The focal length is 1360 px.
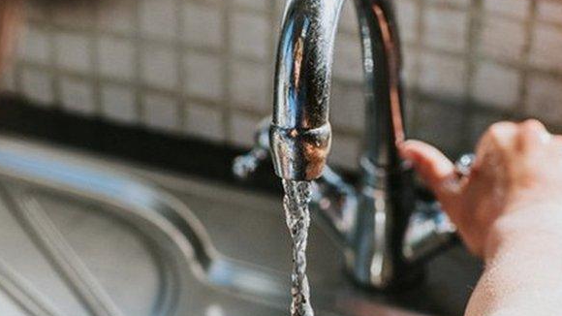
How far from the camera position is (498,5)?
1032 mm

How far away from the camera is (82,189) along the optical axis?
1.19m

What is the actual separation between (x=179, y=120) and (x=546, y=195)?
442 mm

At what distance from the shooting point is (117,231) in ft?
3.79

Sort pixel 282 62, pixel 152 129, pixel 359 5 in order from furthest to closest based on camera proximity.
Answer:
1. pixel 152 129
2. pixel 359 5
3. pixel 282 62

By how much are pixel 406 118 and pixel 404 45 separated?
0.09 metres

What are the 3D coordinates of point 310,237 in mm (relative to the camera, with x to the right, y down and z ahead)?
(24, 65, 1116)

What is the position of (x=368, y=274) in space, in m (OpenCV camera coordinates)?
(0.07, 0.09, 1.03)

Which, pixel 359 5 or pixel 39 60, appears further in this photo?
pixel 39 60

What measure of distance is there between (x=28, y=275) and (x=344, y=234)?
0.93 feet

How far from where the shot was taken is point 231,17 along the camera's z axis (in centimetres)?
115

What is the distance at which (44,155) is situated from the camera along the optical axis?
4.00ft

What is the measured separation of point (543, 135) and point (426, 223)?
14 centimetres

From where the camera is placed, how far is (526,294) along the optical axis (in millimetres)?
737

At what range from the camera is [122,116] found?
124 cm

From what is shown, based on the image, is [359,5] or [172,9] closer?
[359,5]

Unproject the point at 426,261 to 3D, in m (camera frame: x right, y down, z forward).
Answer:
(0.11, 0.08, 1.02)

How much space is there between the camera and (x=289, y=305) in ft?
3.44

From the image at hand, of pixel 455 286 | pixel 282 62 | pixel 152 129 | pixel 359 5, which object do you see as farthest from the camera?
pixel 152 129

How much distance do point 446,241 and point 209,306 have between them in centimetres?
19

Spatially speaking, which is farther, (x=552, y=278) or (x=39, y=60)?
(x=39, y=60)

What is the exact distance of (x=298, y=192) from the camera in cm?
78

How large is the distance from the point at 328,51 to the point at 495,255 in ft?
0.58
